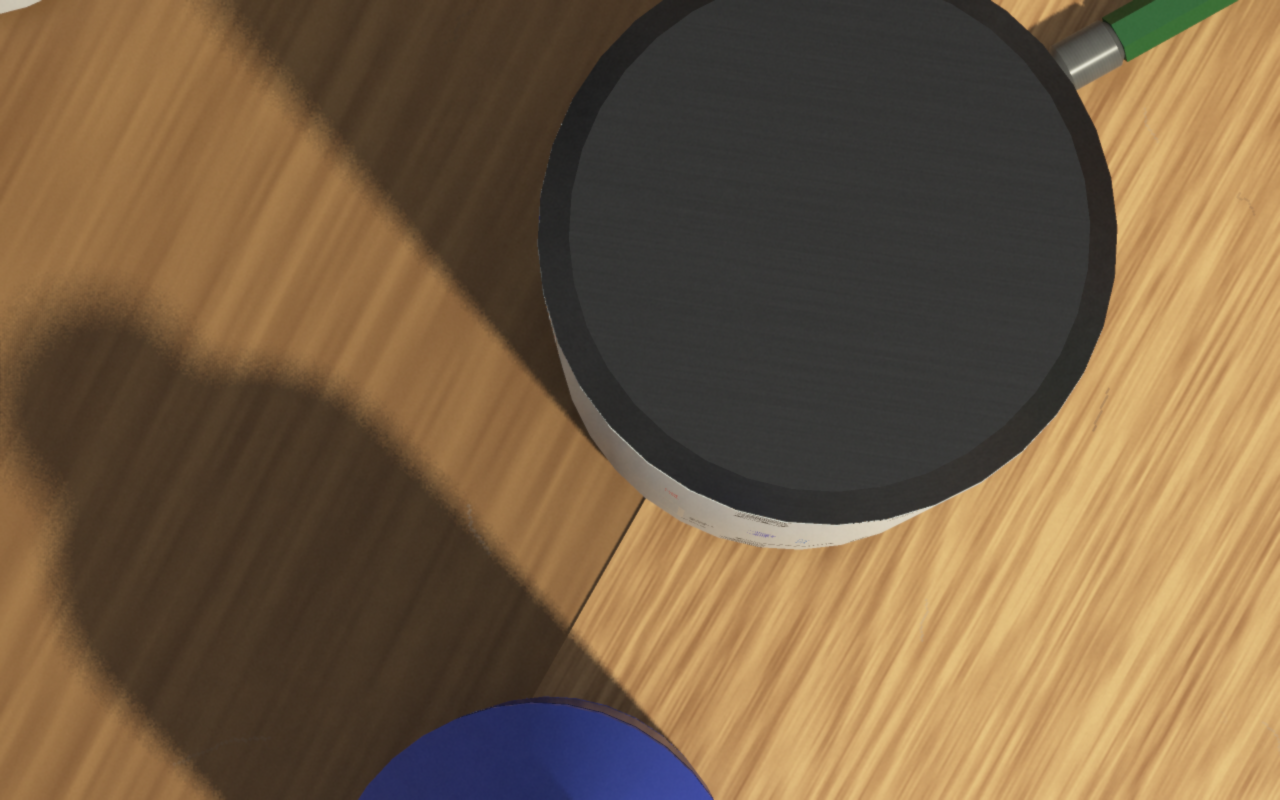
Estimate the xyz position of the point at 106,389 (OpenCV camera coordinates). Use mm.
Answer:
(-84, -2, 551)

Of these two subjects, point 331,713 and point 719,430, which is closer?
point 719,430

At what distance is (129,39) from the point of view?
555 millimetres

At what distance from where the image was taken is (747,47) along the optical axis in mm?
443

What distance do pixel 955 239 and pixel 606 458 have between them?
122mm

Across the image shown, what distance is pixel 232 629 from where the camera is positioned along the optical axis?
1.798 ft

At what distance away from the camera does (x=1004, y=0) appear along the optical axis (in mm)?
555

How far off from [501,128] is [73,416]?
8.1 cm

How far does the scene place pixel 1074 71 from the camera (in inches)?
21.49

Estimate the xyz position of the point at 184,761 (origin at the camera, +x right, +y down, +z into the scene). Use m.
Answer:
(-0.071, 0.057, 0.547)

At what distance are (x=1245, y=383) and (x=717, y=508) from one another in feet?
0.418

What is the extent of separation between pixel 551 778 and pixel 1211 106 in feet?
0.571

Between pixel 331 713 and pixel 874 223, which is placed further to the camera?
pixel 331 713

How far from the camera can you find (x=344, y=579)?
1.800 feet

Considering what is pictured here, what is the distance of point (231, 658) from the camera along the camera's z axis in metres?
0.548

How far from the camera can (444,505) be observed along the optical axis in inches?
21.63

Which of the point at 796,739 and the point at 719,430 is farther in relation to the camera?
the point at 796,739

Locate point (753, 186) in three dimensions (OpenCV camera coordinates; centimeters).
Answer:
(1.4, -2.7, 44.2)

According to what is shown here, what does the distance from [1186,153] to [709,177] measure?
0.447 feet

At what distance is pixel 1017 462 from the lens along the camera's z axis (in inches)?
21.63
